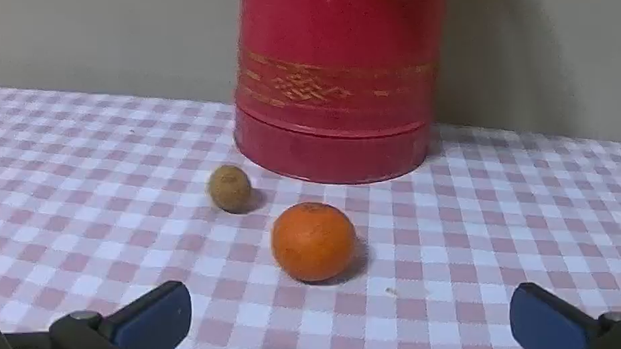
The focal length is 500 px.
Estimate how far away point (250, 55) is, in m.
0.329
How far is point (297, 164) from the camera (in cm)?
33.0
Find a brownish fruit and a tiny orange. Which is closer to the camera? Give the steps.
Brownish fruit: at (229, 183), depth ≈ 28.4 cm
Tiny orange: at (315, 241), depth ≈ 23.2 cm
Comparison: 23.2 < 28.4
Closer to the camera: tiny orange
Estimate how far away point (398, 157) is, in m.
0.344
